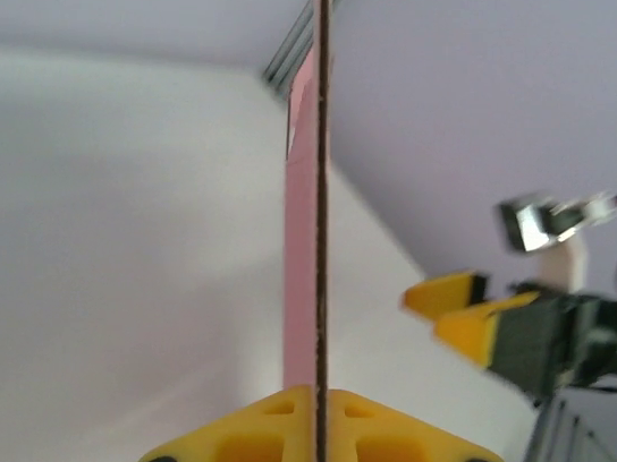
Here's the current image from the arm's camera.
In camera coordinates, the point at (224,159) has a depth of 55.6 cm.
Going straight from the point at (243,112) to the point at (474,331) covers 49.2 cm.
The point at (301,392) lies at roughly 8.6 cm from the camera.
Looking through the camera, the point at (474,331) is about 25.8 cm away.
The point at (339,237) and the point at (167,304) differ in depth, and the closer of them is the point at (167,304).
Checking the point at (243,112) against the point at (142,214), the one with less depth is the point at (142,214).
